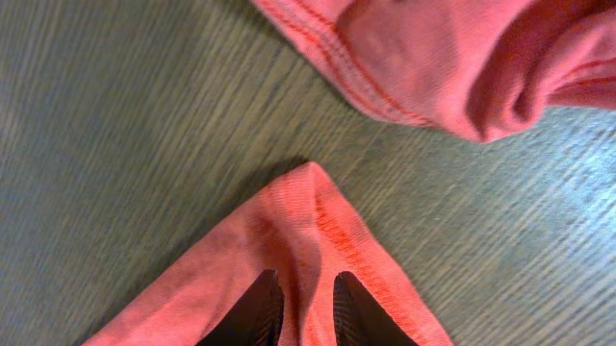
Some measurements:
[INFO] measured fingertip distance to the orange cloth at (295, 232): 1.9 cm
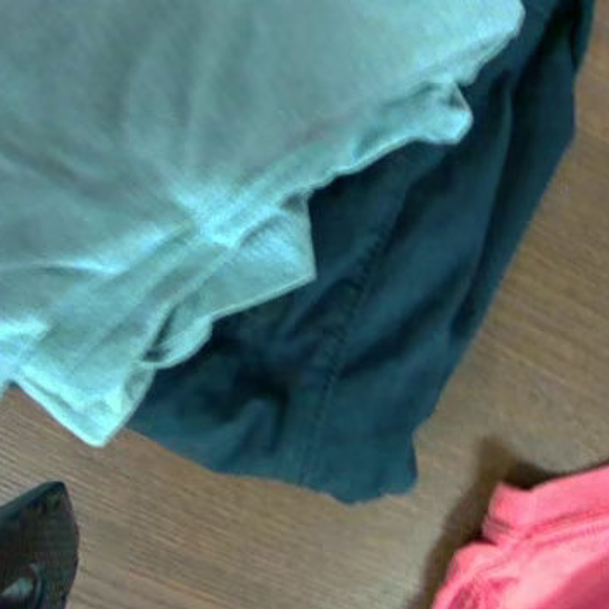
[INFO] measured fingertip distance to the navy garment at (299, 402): 9.8 cm
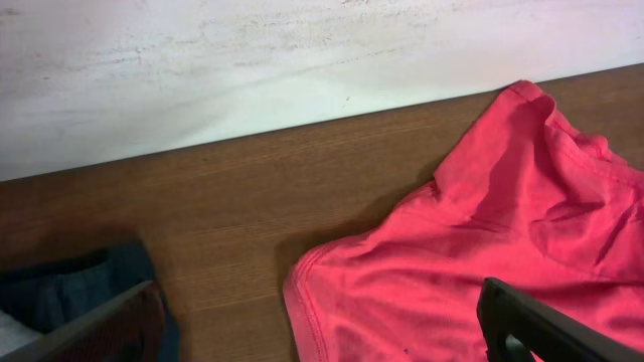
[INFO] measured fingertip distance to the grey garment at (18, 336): 23.3 cm
